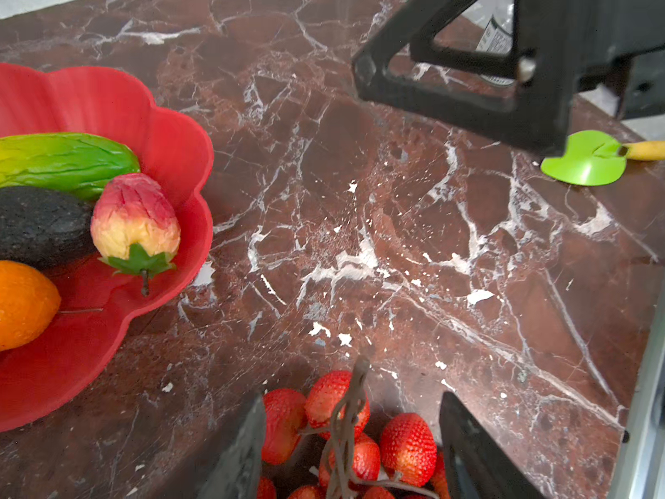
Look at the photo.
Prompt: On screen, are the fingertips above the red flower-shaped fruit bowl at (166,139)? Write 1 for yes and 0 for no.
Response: 0

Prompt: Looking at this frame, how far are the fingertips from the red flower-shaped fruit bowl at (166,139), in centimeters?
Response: 25.0

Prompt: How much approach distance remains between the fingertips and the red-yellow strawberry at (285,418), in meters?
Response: 0.048

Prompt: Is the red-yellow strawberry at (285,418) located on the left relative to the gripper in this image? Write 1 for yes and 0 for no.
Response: 1

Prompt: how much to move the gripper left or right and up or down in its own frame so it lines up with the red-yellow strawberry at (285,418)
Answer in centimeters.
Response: left: 3.9, down: 7.5

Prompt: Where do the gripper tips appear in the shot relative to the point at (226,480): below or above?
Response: above

